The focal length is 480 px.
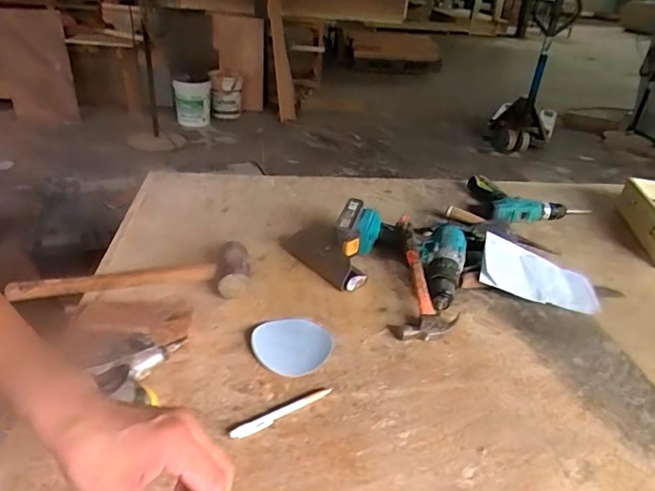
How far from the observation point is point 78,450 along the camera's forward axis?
0.324m

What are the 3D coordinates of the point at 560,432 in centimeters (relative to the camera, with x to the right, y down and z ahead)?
(29.4, 23.6, 60.9)

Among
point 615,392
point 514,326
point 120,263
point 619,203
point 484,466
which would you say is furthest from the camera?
point 619,203

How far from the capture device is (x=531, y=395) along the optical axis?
2.153 ft

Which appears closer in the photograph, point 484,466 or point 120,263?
point 484,466

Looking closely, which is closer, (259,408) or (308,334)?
(259,408)

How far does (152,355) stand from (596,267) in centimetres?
86.8

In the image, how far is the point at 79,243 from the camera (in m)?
2.233

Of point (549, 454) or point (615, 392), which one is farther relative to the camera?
point (615, 392)

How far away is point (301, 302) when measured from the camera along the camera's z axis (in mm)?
800

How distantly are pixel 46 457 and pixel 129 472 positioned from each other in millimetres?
278

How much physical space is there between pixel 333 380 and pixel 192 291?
0.300 m

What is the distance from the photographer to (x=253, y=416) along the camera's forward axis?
1.955 ft

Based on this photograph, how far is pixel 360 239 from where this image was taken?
0.904m

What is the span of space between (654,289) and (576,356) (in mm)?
315

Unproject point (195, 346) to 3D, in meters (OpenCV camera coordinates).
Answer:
(-0.193, 0.148, 0.708)

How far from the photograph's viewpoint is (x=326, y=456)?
0.557m

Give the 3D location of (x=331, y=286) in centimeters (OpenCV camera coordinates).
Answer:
(0.8, 7.1, 84.5)

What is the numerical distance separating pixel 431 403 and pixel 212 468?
1.203ft

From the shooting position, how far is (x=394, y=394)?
643 mm

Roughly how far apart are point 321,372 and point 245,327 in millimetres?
145

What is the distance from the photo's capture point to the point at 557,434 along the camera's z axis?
606mm

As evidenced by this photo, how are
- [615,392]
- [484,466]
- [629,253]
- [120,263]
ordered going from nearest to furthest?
[484,466], [615,392], [120,263], [629,253]
